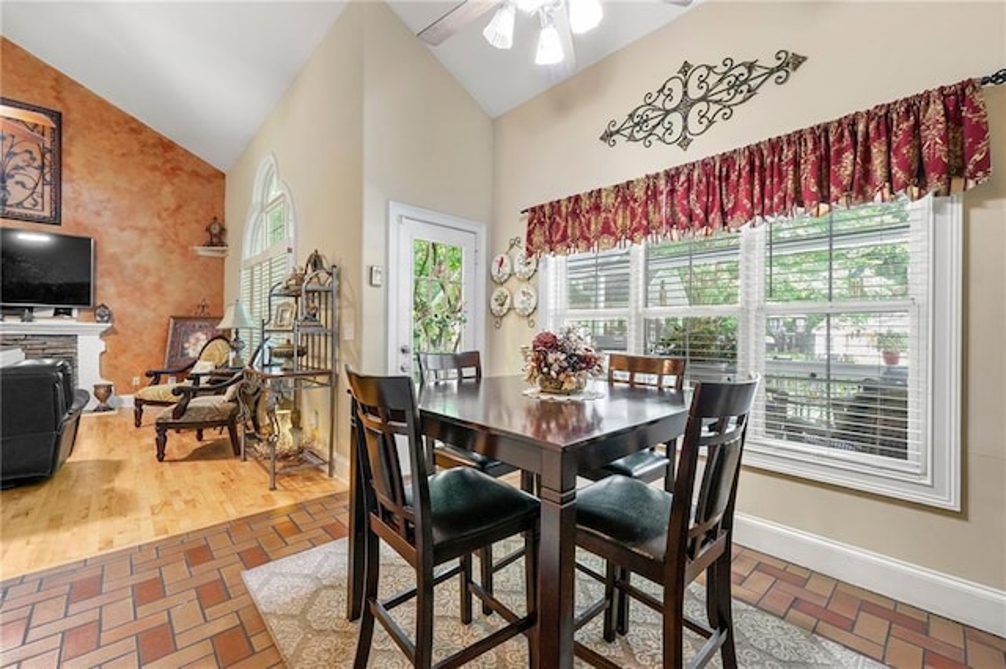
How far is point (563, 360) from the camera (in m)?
1.857
